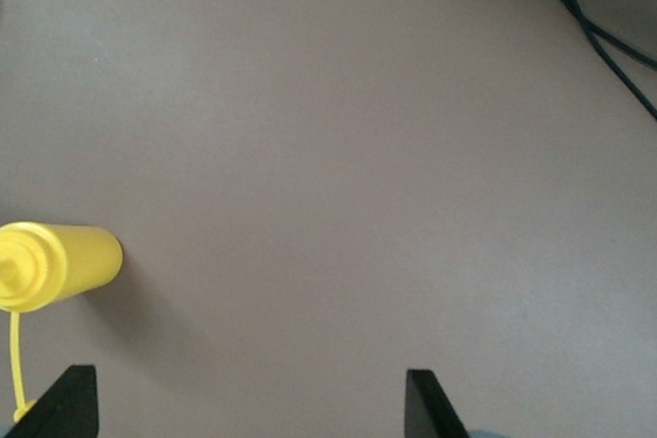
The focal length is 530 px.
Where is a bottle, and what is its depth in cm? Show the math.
Pixel: (49, 264)
Endpoints: (30, 222), (60, 299)
Size in pixels = √((60 − 30)² + (299 − 222)²) = 83 px
True size ≈ 4.5 cm
Depth = focal length × true size ÷ size in pixels = 530 × 4.5 ÷ 83 = 28.7 cm
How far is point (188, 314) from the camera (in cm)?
40.8
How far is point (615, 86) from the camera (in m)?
0.450
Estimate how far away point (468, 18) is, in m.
0.449
